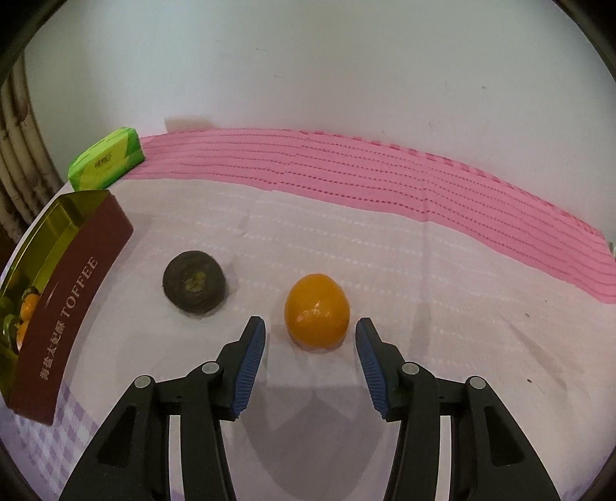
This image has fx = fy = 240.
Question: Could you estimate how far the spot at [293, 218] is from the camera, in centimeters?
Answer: 19cm

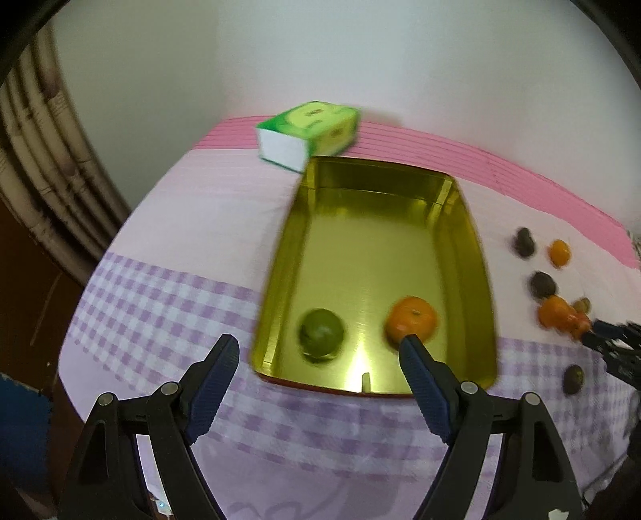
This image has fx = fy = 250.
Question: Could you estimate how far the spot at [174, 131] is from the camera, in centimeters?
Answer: 51cm

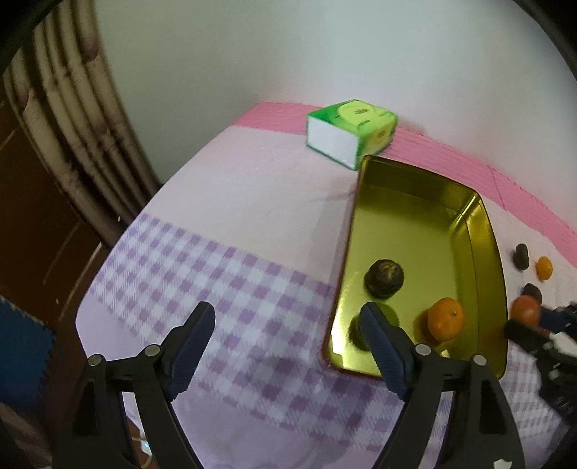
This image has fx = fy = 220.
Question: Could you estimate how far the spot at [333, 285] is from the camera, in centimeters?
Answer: 20cm

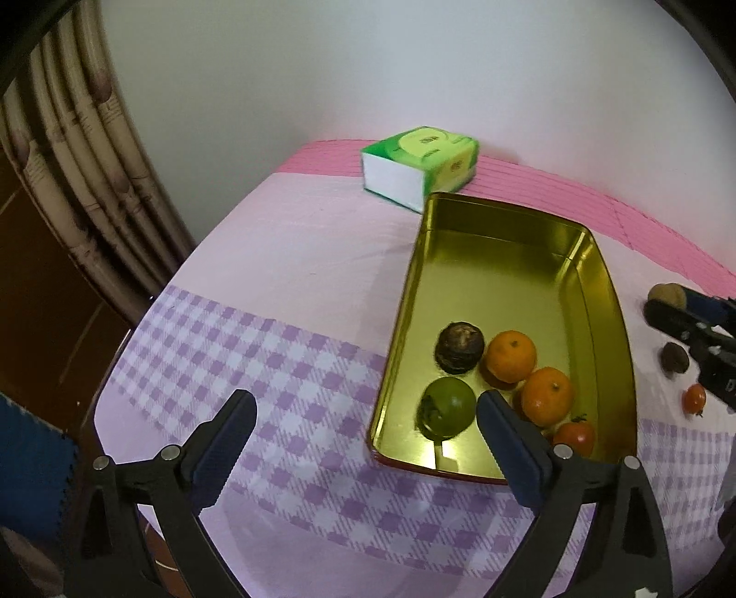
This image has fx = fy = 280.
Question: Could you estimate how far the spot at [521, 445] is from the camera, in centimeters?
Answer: 7cm

